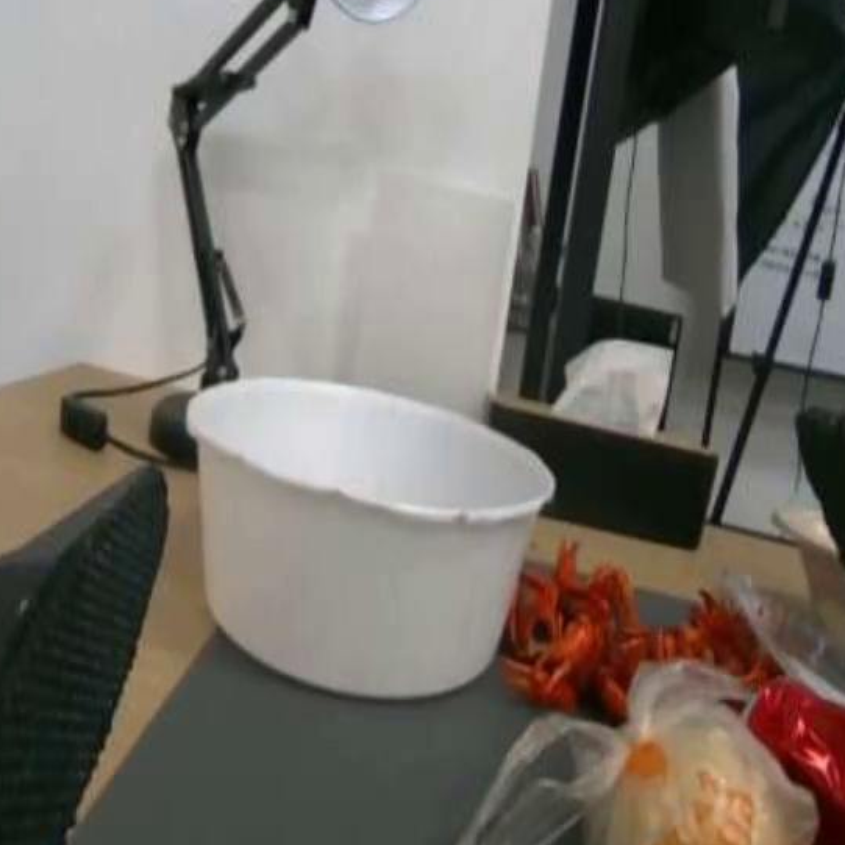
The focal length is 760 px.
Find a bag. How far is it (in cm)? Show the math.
Pixel: (697, 822)
Opposite edges: (502, 765), (815, 813)
Span in pixels = sqrt((815 - 502)**2 + (813 - 765)**2) = 317 px
Physical span ~ 12.4 cm
Depth = focal length * physical span / span in pixels = 760 * 12.4 / 317 = 29.7 cm
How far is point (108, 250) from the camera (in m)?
0.88
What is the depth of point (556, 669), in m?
0.43
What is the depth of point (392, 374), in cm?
82.2
